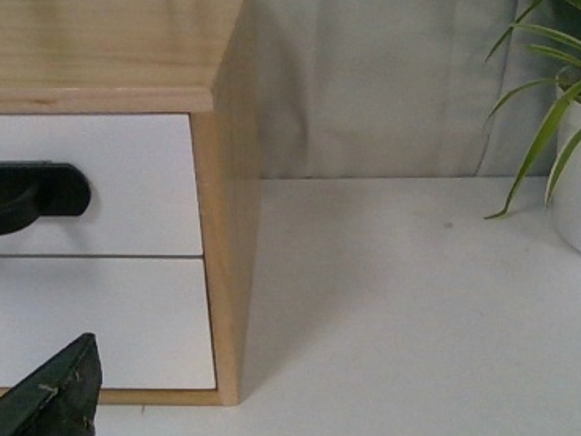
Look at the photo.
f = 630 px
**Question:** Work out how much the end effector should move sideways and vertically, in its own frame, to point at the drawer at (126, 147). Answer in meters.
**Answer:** left 0.088 and down 0.055

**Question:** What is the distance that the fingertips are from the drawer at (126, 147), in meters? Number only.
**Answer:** 0.223

